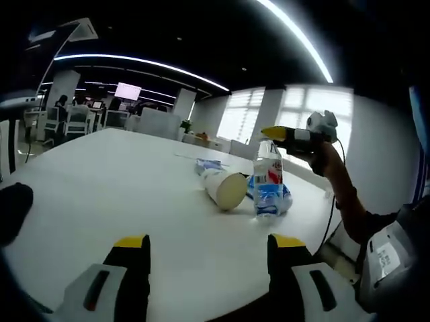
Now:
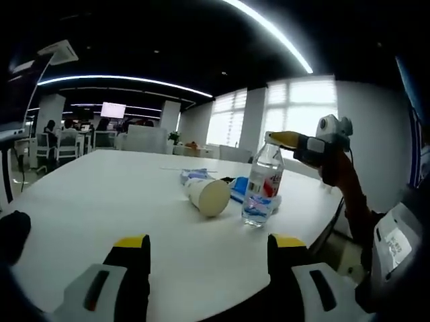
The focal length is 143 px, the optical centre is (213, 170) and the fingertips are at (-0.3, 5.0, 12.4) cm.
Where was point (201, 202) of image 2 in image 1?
[218, 195]
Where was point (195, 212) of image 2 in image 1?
[209, 203]
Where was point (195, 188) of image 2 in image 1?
[213, 180]
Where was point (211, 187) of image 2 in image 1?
[229, 180]
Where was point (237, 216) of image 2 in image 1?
[251, 212]
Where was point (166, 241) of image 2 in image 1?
[174, 232]
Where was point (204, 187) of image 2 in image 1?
[223, 180]
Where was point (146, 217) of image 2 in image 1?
[156, 204]
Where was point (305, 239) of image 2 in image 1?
[309, 243]
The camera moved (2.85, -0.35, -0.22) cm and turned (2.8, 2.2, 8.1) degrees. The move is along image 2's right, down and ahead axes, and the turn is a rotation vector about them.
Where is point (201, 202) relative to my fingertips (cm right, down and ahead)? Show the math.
In image 1: (218, 195)
Lens distortion: small
Corrected for the turn = (218, 195) rotated by (-2.8, -2.2, -8.1) degrees = (217, 202)
Shift in x = 217 - 201 = 16 px
Pixels from centre = 217 - 213 = 4 px
Depth = (focal length · move right - pixels from centre · move ahead) / shift = (143 · 2.85 - 4 · (-0.22)) / 16 = (407.55 - (-0.88)) / 16 = 408.43 / 16 = 25.5 cm
Right of the camera ≈ -2.2 cm
Down from the camera ≈ 6.0 cm
Offset = (right, down, depth) - fingertips = (-2.2, 6.0, 25.5) - (-0.3, 5.0, 12.4) = (-1.9, 1.0, 13.1) cm
Between the fingers? no
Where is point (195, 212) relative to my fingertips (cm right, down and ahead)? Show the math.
In image 1: (209, 203)
Lens distortion: small
Corrected for the turn = (209, 203) rotated by (-2.8, -2.2, -8.1) degrees = (209, 211)
Shift in x = 209 - 195 = 14 px
Pixels from centre = 209 - 213 = -4 px
Depth = (focal length · move right - pixels from centre · move ahead) / shift = (143 · 2.85 - (-4) · (-0.22)) / 14 = (407.55 - 0.88) / 14 = 406.67 / 14 = 29.0 cm
Right of the camera ≈ -3.8 cm
Down from the camera ≈ 8.9 cm
Offset = (right, down, depth) - fingertips = (-3.8, 8.9, 29.0) - (-0.3, 5.0, 12.4) = (-3.5, 3.9, 16.6) cm
Between the fingers? no
